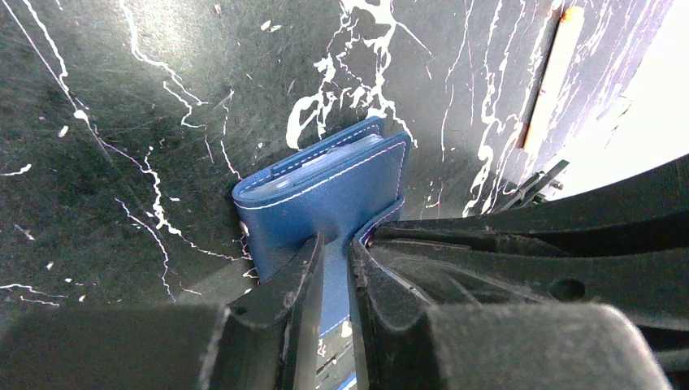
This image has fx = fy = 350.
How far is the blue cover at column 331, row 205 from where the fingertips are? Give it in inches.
approximately 0.7 in

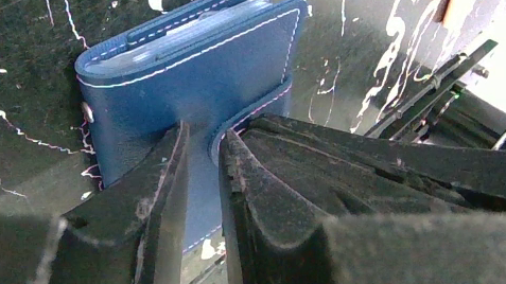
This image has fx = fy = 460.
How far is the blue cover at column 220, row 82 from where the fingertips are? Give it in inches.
approximately 0.7 in

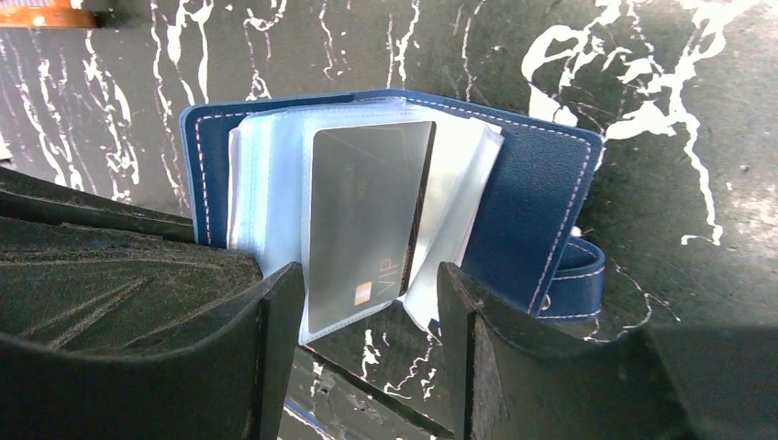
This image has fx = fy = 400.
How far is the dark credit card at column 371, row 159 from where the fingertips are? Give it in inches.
approximately 1.6 in

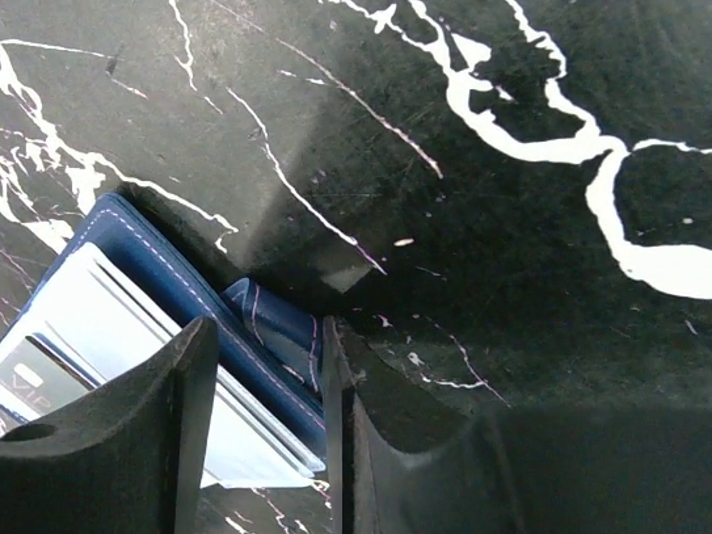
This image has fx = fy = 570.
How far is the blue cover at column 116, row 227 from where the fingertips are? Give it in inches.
approximately 1.9 in

